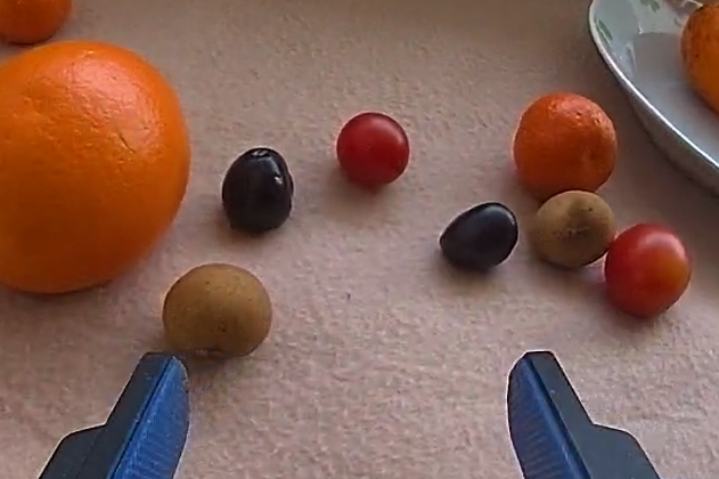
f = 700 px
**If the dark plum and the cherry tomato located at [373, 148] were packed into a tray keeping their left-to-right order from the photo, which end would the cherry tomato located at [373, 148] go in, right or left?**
right

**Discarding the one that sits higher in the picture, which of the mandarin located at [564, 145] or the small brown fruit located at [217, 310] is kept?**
the small brown fruit

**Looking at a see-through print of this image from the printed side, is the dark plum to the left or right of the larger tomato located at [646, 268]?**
left

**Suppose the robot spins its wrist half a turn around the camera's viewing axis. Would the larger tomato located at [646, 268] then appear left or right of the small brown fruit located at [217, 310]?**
left

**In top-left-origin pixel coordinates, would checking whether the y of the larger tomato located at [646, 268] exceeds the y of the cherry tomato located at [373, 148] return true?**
yes

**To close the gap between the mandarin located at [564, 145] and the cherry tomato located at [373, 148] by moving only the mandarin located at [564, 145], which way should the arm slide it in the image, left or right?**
left

